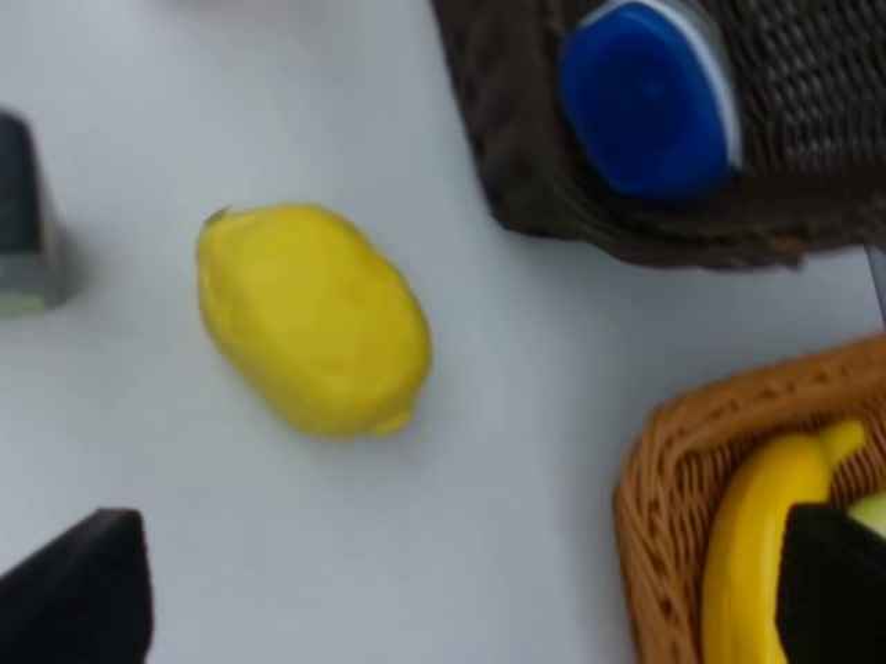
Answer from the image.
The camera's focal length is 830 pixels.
Q1. Listing the banana and the lemon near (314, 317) by position from left to right, someone accidentally reversed the order. Which ended up last, the banana or the lemon?
A1. The lemon

Q2. A cursor meant for the lemon was placed on the banana by mistake. Which direction, as seen in this photo, corrects it: left or right?
A2. Left

Q3. Would pulling the light orange-brown basket near (697, 439) to the left bring it closer to the centre of the photo?
A3. Yes

